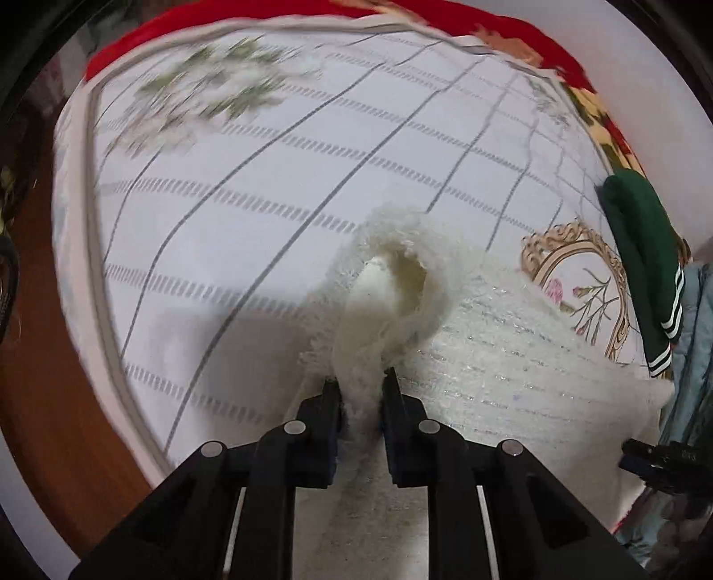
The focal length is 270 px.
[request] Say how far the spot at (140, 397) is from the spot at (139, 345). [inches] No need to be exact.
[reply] distance from the spot at (140, 397) to the spot at (139, 345) is roughly 1 inch
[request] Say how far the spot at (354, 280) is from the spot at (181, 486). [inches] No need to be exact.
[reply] distance from the spot at (354, 280) to the spot at (181, 486) is roughly 5 inches
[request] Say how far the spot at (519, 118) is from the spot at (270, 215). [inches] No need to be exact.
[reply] distance from the spot at (519, 118) to the spot at (270, 215) is roughly 12 inches
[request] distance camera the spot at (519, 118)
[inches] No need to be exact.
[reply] In this image, the depth of the spot at (519, 118) is roughly 9 inches.
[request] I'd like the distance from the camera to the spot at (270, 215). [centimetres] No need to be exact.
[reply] The distance between the lens and the spot at (270, 215) is 13 centimetres.
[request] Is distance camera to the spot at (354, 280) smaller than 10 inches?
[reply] yep
